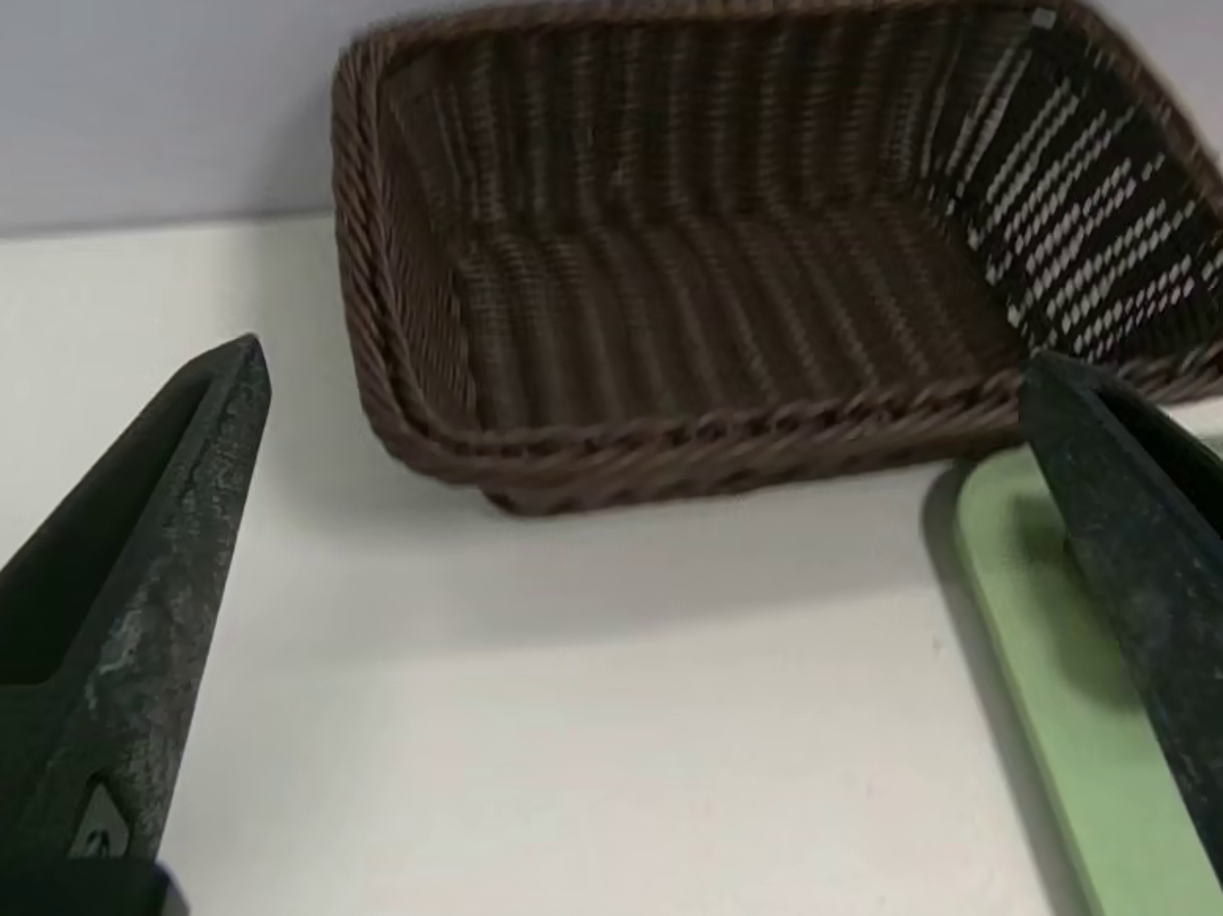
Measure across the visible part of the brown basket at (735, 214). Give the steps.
True size ≈ 29.5 cm
Opposite edges: (342, 281), (1220, 177)
Apparent size = sqrt((1220 - 342)^2 + (281 - 177)^2) = 884 px
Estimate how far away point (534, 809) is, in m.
0.318
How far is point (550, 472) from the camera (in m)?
0.276
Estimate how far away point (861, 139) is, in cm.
43.8
